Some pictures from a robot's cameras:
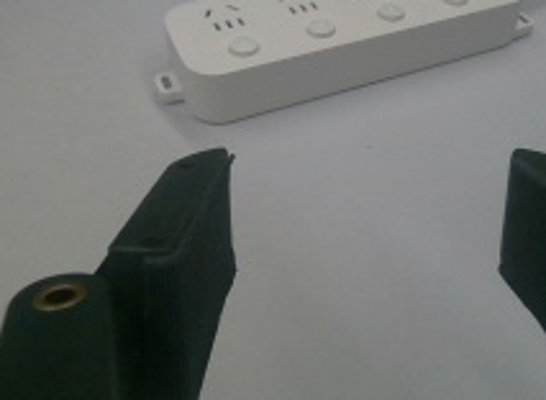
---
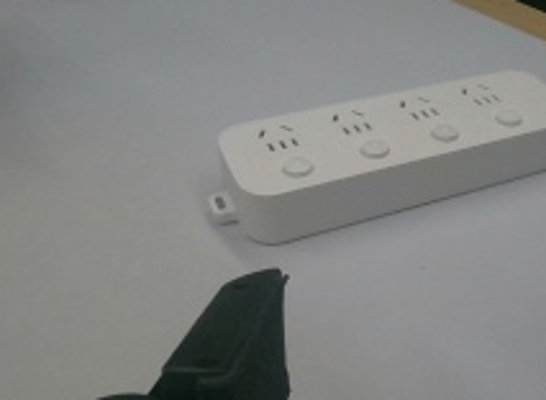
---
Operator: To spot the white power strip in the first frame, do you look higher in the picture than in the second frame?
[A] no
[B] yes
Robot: [B]
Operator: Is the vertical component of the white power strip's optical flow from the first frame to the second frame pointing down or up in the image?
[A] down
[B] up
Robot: [A]
